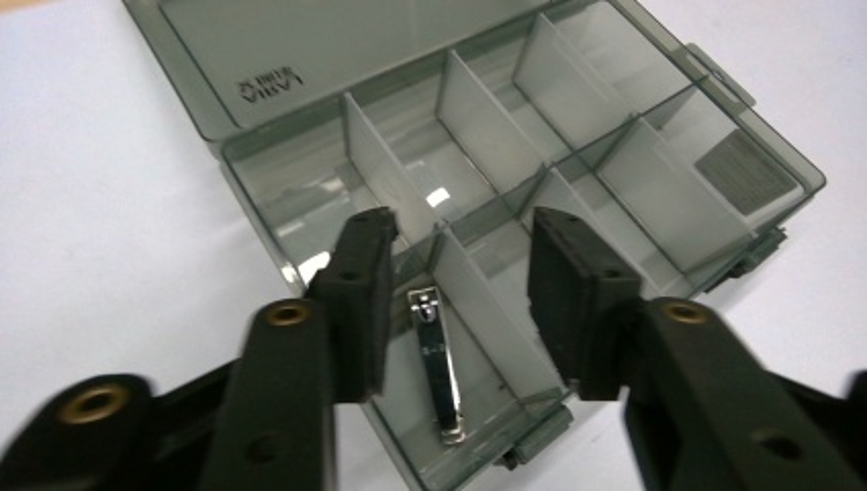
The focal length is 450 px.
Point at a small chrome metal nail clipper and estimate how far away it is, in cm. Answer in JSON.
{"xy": [436, 361], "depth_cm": 16.3}
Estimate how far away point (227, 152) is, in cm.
15.1
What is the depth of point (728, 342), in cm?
6.7
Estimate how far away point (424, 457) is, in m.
0.15
